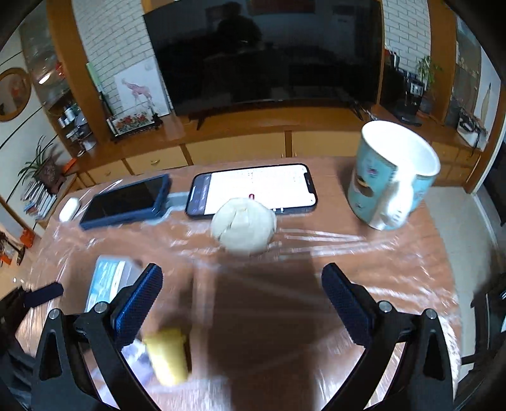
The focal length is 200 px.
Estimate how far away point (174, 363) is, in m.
0.106
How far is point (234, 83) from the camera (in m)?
0.876
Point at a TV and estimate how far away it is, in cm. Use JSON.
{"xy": [266, 54], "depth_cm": 73.4}
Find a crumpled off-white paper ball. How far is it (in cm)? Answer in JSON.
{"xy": [243, 226], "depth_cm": 16.7}
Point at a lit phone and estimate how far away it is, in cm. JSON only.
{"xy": [256, 190], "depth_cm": 21.5}
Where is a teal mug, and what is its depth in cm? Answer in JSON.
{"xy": [394, 180], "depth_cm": 11.8}
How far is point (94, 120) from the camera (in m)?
1.128
